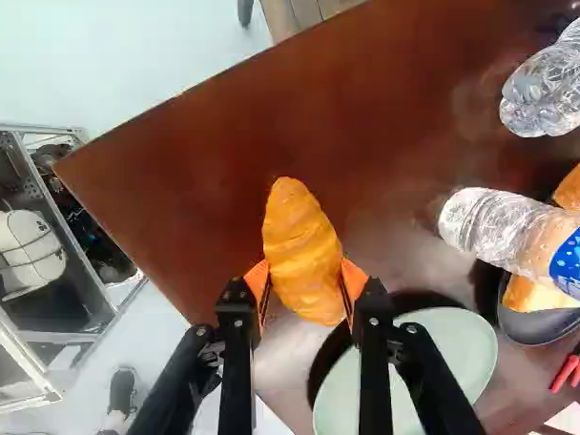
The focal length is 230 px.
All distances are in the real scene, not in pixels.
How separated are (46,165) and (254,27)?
75.0 cm

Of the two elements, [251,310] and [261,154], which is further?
[261,154]

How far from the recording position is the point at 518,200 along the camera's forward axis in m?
0.165

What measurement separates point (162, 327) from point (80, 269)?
1.879ft

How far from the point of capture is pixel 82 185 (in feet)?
0.553

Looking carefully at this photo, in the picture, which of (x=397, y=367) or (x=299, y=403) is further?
(x=299, y=403)

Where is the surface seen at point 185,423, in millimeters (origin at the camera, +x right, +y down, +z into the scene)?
(-46, 90, 96)

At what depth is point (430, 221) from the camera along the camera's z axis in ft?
0.711

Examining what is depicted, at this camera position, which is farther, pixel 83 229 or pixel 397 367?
pixel 83 229

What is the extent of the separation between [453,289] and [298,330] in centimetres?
18.7

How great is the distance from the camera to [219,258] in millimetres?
197

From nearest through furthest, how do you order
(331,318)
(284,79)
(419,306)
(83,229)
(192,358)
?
1. (192,358)
2. (284,79)
3. (331,318)
4. (419,306)
5. (83,229)

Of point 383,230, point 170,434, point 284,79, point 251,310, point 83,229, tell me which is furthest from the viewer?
point 83,229

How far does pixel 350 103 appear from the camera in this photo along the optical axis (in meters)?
0.176

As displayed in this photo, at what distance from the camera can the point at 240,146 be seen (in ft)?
0.572

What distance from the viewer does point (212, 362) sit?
0.116m

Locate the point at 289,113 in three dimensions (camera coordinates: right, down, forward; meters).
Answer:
(0.000, -0.076, 0.172)

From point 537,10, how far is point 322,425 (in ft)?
1.541

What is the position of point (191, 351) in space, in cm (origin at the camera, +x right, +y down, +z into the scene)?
(-4.8, 6.5, 11.0)

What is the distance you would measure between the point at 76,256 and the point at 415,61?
794mm

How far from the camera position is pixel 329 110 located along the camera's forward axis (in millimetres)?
175

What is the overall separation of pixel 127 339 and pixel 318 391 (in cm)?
114.2

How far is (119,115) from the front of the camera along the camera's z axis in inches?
30.31
